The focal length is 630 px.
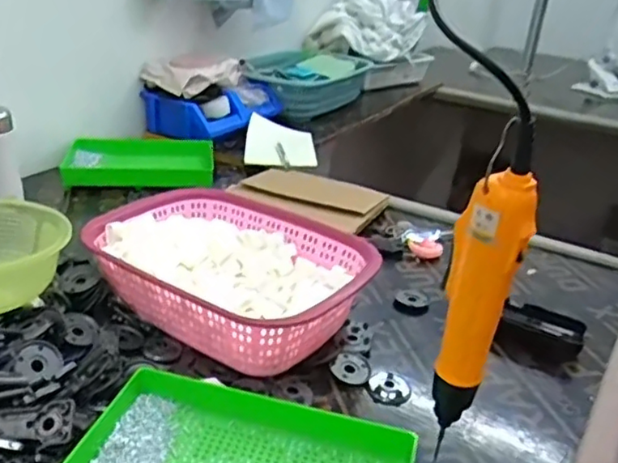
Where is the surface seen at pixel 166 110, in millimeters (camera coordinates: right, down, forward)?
(-270, -230, 1186)

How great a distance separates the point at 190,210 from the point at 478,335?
46.8 centimetres

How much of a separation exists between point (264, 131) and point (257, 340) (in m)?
0.711

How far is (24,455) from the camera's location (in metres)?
0.446

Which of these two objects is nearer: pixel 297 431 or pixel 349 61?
pixel 297 431

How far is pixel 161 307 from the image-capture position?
0.629m

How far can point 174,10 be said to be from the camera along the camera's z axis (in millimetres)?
1289

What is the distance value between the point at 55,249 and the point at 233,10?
801 mm

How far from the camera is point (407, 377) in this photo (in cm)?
62.0

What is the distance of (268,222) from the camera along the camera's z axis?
782 millimetres

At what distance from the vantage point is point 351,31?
1.634 meters

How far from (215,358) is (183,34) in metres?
0.899

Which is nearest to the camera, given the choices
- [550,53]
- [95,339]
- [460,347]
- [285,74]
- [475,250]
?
[475,250]

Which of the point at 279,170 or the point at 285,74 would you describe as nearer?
the point at 279,170

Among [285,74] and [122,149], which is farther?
[285,74]

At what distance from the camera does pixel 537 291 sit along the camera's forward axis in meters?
0.821

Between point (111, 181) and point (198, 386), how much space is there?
555 mm

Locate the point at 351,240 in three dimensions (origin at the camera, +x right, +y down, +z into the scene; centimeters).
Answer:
(4.7, 1.0, 71.4)

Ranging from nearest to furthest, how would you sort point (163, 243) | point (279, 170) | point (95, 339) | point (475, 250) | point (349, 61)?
point (475, 250) → point (95, 339) → point (163, 243) → point (279, 170) → point (349, 61)

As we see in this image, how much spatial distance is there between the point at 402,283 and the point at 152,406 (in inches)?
15.13

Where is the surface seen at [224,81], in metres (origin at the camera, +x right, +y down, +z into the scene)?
(-0.163, -0.291, 1.219)

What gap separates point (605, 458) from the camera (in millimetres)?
533

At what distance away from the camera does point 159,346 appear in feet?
2.045
